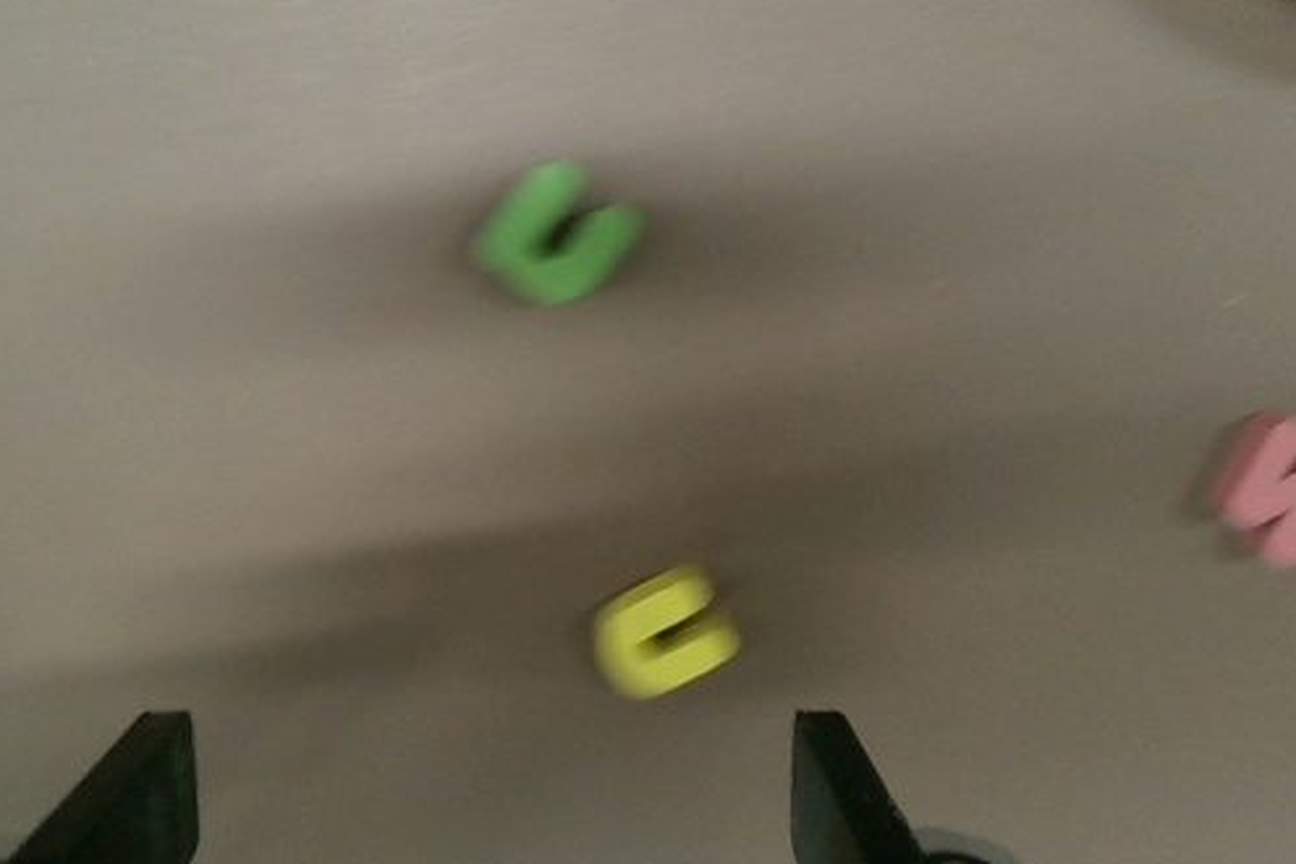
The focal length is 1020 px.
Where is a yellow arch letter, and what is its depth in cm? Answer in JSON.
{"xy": [661, 634], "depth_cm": 22.8}
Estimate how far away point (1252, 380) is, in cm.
22.2
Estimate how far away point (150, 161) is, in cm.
20.1
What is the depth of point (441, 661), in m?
0.230
